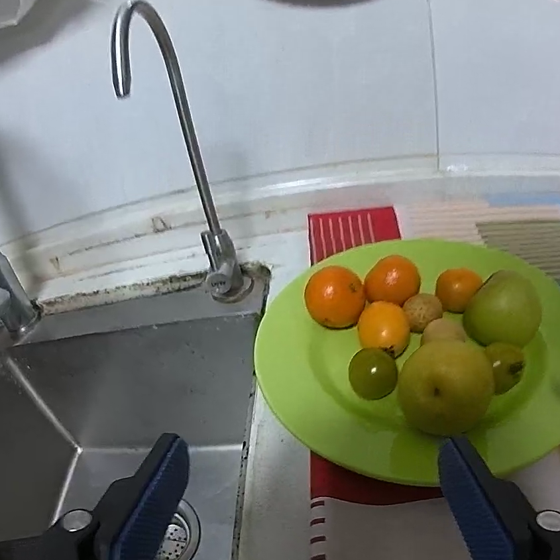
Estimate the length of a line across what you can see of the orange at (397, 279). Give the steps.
True span ≈ 3.6 cm
Edges: (366, 275), (419, 283)
Apparent span = √((419 − 366)² + (283 − 275)²) = 54 px
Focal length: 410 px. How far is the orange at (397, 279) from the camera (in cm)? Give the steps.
Depth = focal length × true span / apparent span = 410 × 3.6 / 54 = 27.3 cm
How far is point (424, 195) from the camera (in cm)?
39.6
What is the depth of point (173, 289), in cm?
38.8
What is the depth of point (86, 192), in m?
0.396
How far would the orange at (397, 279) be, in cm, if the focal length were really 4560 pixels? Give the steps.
Depth = focal length × true span / apparent span = 4560 × 3.6 / 54 = 304.0 cm
